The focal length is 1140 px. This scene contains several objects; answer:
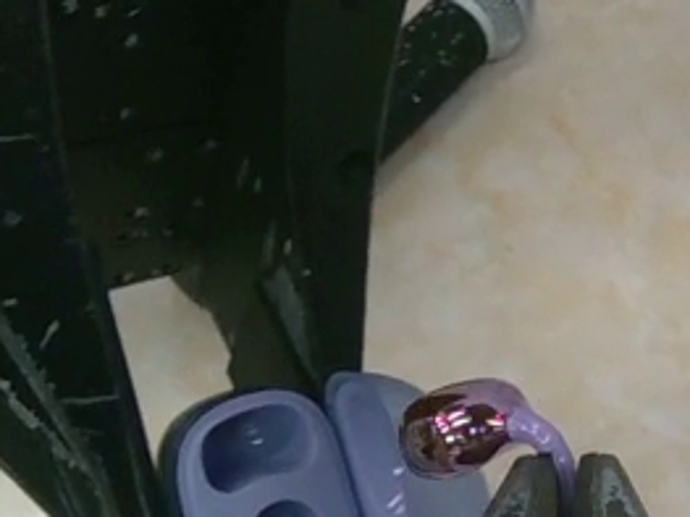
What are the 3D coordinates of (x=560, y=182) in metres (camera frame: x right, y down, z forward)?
(0.105, -0.037, 0.547)

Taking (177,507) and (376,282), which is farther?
(376,282)

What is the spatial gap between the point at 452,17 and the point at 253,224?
1.200 feet

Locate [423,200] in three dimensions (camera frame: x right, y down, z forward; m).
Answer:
(0.038, -0.027, 0.539)

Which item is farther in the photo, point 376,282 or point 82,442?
point 376,282

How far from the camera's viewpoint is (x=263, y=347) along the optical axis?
0.220 m

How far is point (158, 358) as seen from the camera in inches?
19.37

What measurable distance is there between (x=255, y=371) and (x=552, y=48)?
1.356ft

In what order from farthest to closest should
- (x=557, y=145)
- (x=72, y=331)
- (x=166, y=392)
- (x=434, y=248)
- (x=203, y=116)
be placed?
(x=557, y=145) > (x=434, y=248) > (x=166, y=392) > (x=203, y=116) > (x=72, y=331)

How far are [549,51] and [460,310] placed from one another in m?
0.171

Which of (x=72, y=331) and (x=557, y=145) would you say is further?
(x=557, y=145)

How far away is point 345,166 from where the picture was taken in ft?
0.645

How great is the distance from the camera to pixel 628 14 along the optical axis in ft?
2.016

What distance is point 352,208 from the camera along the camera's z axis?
19.9 cm

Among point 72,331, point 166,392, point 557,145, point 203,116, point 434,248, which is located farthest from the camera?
point 557,145

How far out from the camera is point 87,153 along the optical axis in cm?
20.7

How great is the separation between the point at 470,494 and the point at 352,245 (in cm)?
4.7

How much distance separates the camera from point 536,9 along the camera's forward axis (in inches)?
24.15

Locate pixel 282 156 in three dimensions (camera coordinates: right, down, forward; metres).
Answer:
(-0.009, -0.016, 0.192)

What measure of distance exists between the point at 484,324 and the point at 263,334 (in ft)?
0.963

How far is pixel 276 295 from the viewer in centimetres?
20.8

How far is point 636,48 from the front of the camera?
599mm

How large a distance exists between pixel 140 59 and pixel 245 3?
0.019 m
